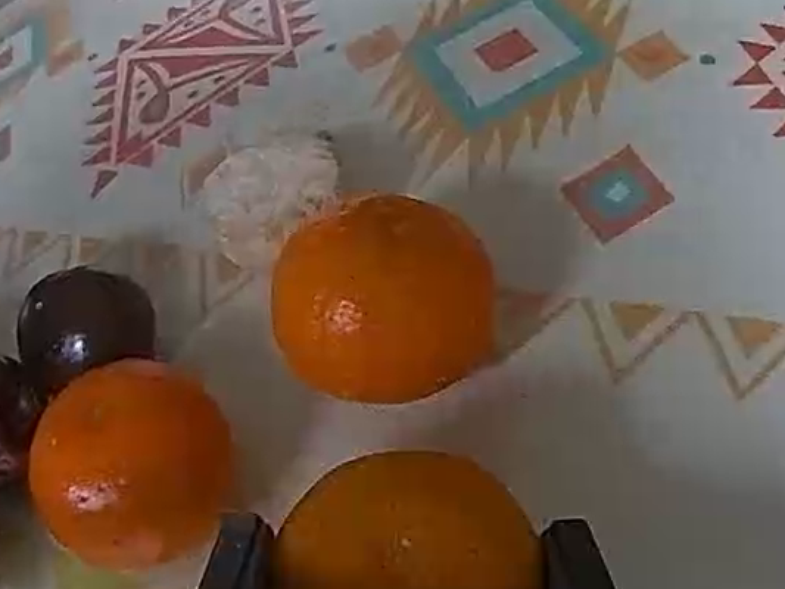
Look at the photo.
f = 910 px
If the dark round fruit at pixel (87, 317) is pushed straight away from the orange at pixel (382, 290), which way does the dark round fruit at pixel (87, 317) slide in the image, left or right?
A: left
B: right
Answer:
A: left
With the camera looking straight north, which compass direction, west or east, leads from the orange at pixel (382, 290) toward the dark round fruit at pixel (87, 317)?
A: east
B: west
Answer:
B: west
